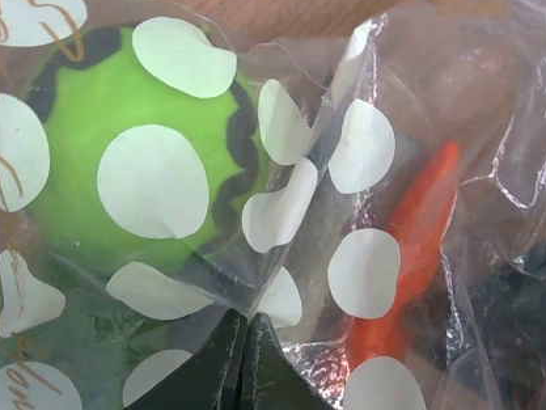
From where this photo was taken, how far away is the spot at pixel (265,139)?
I'd estimate 146 millimeters.
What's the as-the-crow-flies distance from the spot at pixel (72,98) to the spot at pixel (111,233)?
I get 35 millimeters.
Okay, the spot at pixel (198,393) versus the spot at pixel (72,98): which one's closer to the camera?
the spot at pixel (198,393)
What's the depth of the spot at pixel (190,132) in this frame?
Looks like 132 millimeters.
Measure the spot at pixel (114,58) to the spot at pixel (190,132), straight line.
It's about 27 millimeters.
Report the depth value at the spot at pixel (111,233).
I'd estimate 132 millimeters.
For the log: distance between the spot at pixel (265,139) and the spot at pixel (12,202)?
Approximately 69 millimeters.
